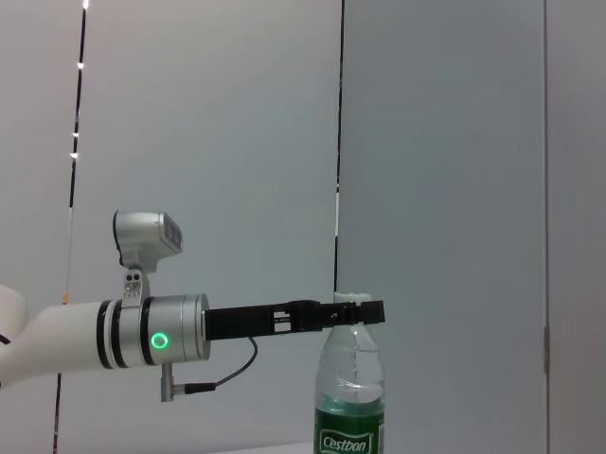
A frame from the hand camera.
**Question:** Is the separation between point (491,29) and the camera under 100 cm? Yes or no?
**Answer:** yes

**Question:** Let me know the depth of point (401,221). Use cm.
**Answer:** 79.7 cm

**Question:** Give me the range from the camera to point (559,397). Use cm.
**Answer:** 56.8 cm

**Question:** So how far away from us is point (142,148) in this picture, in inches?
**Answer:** 32.3 in

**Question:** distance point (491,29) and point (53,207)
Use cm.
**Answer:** 59.6 cm

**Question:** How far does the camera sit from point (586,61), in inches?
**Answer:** 22.2 in

